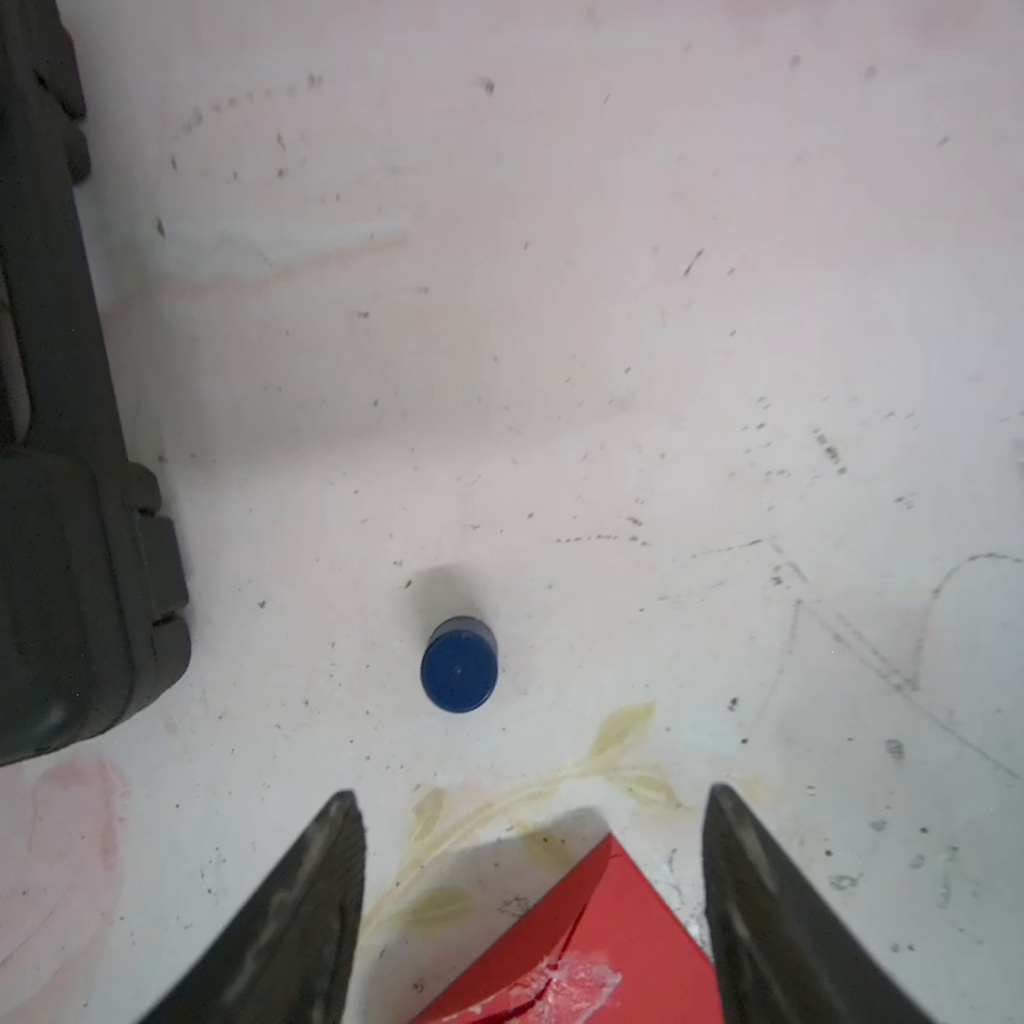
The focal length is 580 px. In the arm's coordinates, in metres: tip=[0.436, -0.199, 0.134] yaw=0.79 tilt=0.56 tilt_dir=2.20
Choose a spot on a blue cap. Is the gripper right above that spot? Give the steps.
Blue cap: at (460, 665)
Going straight down, the gripper lands at: (502, 675)
Offset right in the picture: about -0.015 m
Offset up in the picture: about 0.009 m
Picture right, in the arm's axes = (cos(yaw), sin(yaw)) = (cos(0.79), sin(0.79)) = (0.704, 0.710)
Picture up, in the arm's axes = (-sin(yaw), cos(yaw)) = (-0.710, 0.704)
Move = offset right * picture right + offset up * picture up = -0.015 * (0.704, 0.710) + 0.009 * (-0.710, 0.704) = (-0.017, -0.004) m
New position = tip + move = (0.436, -0.199) + (-0.017, -0.004) = (0.419, -0.203) m
Distance to move = sqrt((-0.017)^2 + (-0.004)^2) = 0.017 m
Lined up (within 0.02 m)? 0.017 < 0.02, so yes
